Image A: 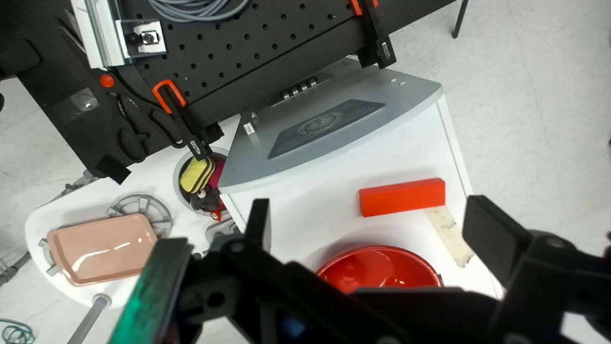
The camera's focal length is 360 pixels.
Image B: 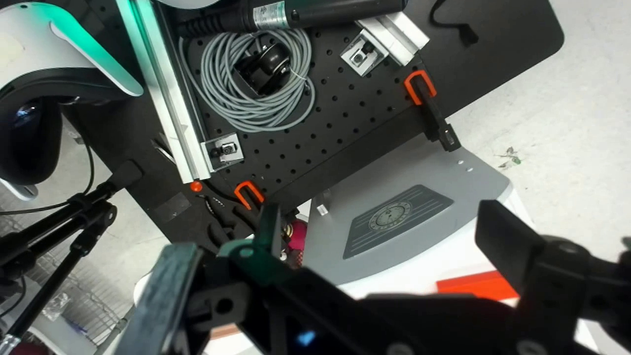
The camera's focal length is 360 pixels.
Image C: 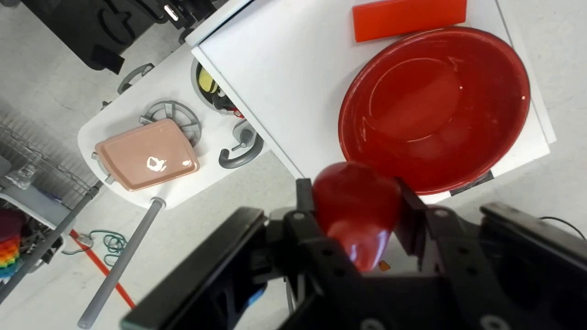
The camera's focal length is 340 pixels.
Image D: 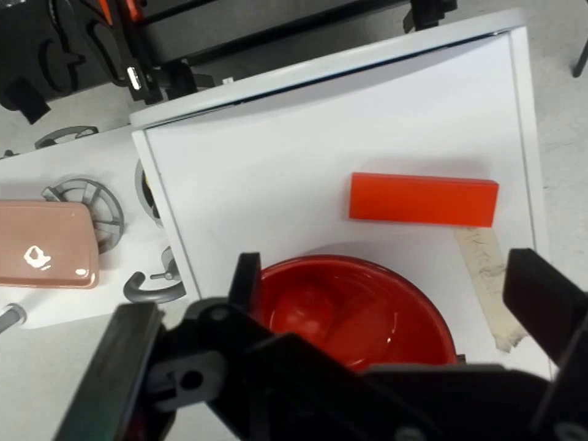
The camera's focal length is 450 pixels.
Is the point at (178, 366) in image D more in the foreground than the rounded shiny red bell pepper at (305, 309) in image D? Yes.
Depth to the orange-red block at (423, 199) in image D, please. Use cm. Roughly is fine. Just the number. 29
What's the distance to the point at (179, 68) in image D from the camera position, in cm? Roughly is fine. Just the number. 44
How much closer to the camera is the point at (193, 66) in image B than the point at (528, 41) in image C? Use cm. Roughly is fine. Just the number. 62
